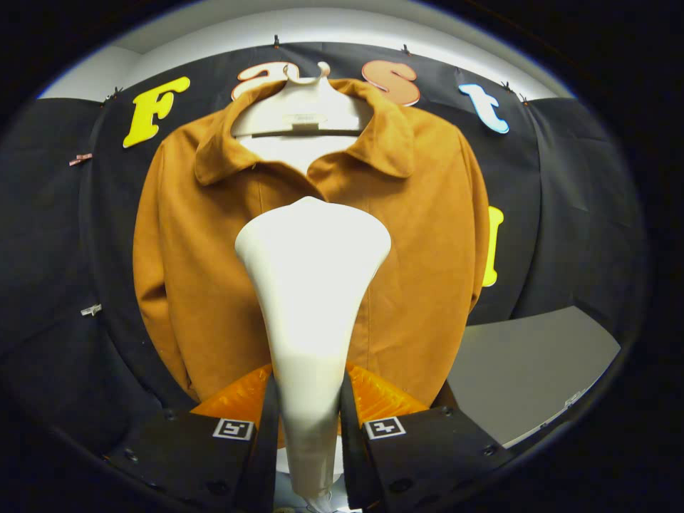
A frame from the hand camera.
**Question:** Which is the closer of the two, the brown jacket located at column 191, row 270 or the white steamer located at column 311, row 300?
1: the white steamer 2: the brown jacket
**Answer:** 1

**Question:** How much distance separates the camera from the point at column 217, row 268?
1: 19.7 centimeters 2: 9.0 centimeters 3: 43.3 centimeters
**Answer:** 1

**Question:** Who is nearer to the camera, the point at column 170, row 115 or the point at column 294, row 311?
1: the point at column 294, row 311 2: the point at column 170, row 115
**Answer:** 1

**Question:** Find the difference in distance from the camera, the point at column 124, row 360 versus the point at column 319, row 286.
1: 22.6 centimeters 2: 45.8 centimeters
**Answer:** 2

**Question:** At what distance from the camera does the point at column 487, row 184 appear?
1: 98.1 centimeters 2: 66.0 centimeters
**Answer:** 2

